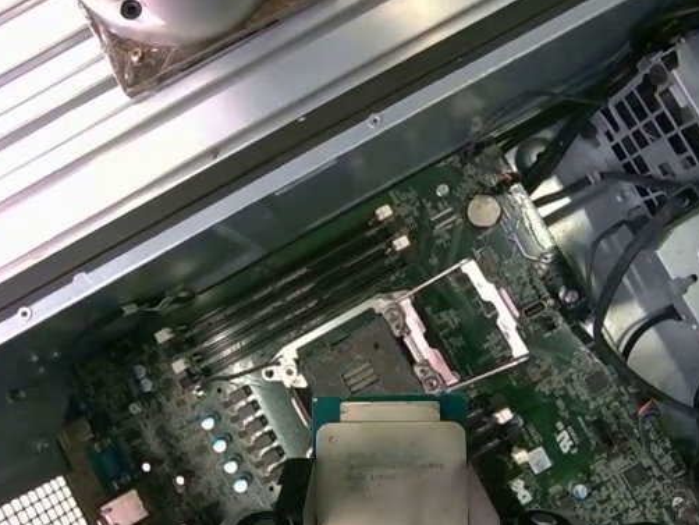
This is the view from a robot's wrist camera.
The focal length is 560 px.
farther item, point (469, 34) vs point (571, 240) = point (571, 240)
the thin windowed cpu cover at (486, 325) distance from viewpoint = 33.1 cm
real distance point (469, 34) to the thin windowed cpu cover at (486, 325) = 18.6 cm
